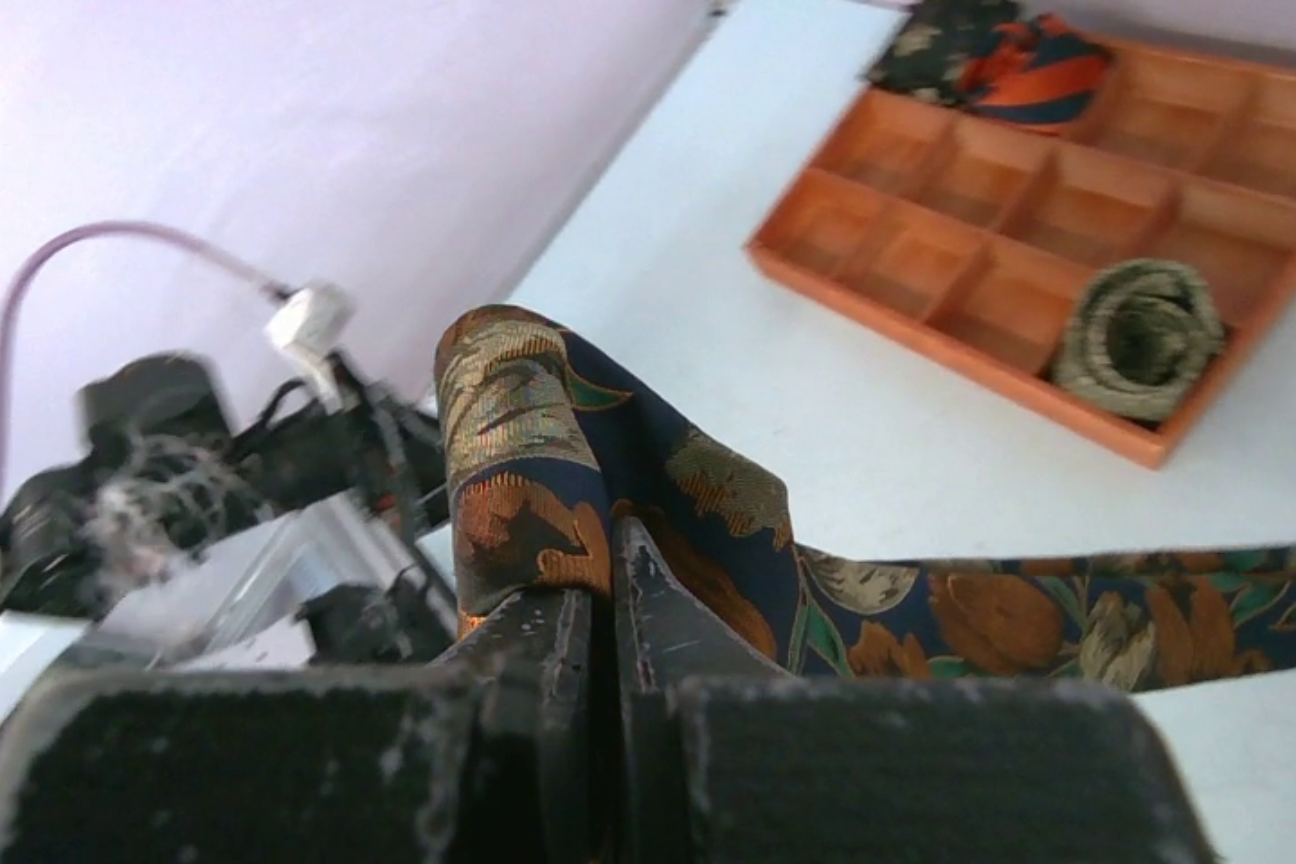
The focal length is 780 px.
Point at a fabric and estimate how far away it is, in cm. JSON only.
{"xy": [1143, 337], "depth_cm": 48.1}
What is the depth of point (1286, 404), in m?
0.476
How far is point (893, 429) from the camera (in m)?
0.598
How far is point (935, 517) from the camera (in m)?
0.560
